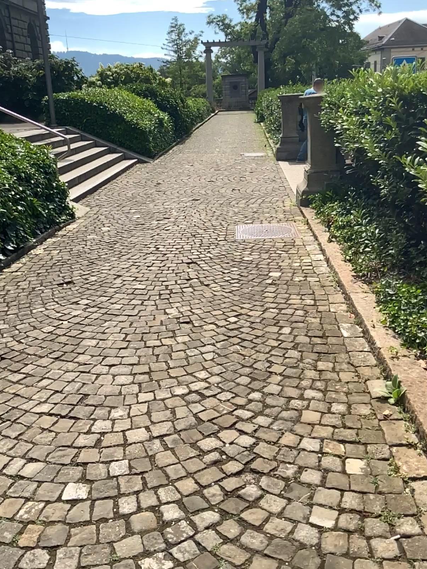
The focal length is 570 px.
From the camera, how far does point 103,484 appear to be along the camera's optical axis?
2.21 meters

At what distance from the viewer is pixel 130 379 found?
3038mm

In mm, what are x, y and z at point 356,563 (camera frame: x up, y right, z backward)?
(-874, 448, -1799)

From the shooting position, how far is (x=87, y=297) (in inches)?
174

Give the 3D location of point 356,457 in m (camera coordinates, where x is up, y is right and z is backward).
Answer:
(-0.70, 0.58, -2.32)

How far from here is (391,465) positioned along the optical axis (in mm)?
2252

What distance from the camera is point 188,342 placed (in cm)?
348

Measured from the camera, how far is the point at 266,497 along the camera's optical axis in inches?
83.2

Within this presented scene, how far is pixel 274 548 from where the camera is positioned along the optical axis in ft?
6.17

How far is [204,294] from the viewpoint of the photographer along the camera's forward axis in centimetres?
428

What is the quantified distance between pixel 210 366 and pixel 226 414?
0.52m

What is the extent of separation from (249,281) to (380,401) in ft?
6.41

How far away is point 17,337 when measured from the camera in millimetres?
3700

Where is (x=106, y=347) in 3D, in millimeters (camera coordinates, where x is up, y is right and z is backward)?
(-385, -650, -3441)

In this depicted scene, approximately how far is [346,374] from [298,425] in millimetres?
562

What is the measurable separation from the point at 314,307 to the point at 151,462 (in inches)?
76.3

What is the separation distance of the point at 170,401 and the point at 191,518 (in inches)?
33.3
